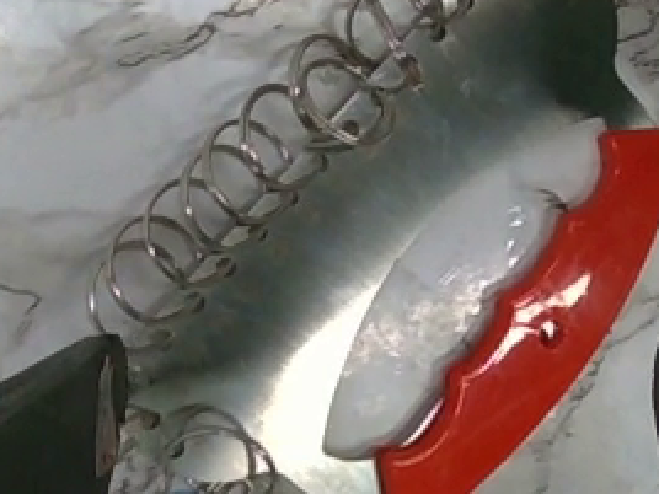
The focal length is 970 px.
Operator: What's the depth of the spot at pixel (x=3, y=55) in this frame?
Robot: 196 mm
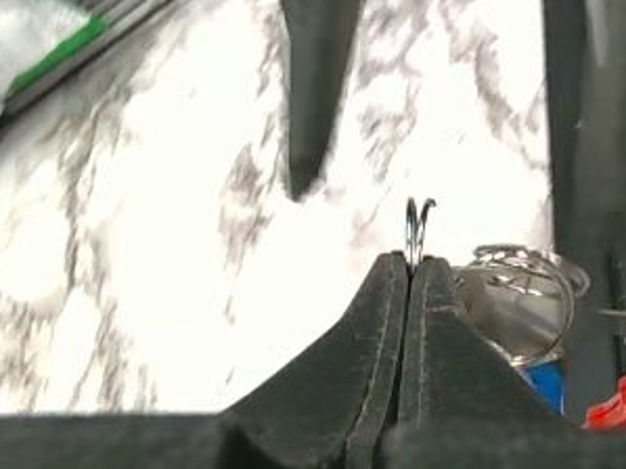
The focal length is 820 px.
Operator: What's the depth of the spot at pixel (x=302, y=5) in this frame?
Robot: 138 mm
